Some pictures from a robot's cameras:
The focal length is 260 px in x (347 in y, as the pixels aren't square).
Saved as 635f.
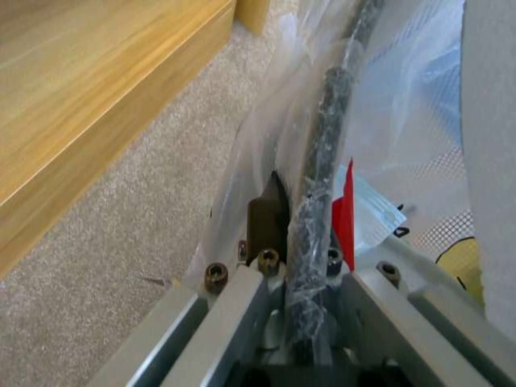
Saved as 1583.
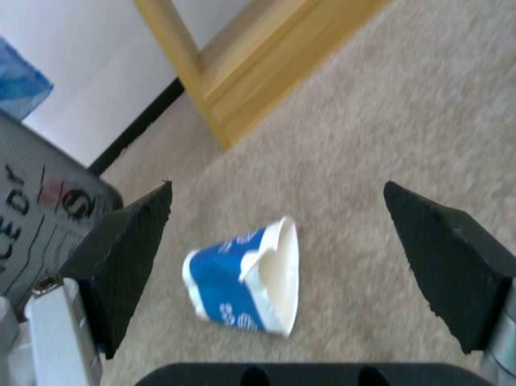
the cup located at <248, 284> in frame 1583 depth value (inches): 10
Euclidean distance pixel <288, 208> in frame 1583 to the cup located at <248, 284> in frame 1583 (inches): 5
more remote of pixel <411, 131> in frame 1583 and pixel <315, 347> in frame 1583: pixel <411, 131> in frame 1583
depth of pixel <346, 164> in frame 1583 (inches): 13
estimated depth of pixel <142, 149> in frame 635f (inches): 19
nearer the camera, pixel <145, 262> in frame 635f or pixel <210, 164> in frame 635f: pixel <145, 262> in frame 635f
